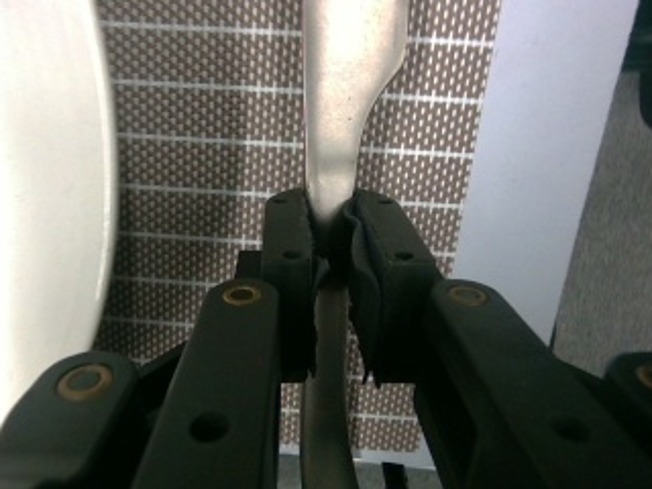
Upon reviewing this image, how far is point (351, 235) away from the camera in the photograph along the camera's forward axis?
10.0 cm

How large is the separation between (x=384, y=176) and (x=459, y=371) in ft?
0.21

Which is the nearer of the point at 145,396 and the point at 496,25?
the point at 145,396

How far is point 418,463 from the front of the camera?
14.6cm

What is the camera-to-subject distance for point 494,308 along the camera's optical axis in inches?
2.87

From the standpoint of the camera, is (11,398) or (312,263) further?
(11,398)

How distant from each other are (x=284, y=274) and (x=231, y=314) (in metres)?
0.01

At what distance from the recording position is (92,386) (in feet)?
0.19

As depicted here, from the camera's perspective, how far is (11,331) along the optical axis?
0.12m

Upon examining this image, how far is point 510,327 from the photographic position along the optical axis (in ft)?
0.23

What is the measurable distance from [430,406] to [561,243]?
2.82 inches

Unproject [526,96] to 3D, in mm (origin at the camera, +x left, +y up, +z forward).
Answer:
(-49, 36, 112)

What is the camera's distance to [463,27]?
0.350 feet

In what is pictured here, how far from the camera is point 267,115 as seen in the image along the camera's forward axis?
112mm

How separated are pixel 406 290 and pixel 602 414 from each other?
0.03 m

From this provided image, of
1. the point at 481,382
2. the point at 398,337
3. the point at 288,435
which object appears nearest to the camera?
the point at 481,382

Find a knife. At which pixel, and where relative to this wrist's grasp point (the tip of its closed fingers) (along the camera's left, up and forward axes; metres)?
[345,113], offset (-0.001, 0.029, -0.020)

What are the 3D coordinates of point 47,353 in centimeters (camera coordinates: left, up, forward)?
(7.4, -2.9, 11.3)
